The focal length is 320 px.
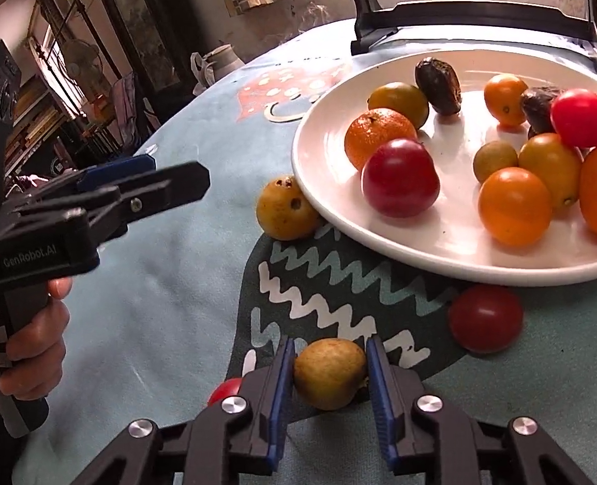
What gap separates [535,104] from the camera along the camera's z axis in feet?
0.41

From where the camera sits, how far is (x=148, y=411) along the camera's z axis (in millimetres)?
150

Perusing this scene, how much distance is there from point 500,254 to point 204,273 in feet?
0.57

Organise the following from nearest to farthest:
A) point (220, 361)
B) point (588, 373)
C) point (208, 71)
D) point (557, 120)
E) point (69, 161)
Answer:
point (588, 373), point (557, 120), point (220, 361), point (208, 71), point (69, 161)

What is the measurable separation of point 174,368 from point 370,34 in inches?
19.35

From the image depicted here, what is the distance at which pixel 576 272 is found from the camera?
0.257 feet

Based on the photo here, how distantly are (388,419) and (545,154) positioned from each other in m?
0.14

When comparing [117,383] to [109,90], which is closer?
[117,383]

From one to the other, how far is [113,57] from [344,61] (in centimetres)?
199.2

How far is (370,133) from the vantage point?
17.0cm

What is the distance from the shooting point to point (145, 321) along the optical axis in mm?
199

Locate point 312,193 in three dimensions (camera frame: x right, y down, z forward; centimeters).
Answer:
(0.7, -2.4, 15.4)

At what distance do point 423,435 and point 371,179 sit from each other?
11.6 centimetres

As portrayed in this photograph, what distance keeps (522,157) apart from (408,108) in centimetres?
8.6

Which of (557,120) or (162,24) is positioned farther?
(162,24)

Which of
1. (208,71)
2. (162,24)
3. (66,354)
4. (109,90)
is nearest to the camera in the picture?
(66,354)

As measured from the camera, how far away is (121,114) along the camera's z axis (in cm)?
166.4

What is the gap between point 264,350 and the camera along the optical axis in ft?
0.50

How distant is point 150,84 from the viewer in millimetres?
1570

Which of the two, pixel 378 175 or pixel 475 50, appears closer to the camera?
pixel 378 175

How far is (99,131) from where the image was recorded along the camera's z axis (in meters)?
2.34

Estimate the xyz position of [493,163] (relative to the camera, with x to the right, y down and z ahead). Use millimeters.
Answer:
(98, -42, 137)

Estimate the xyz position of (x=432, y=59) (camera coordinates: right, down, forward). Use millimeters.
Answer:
(91, -134, 186)
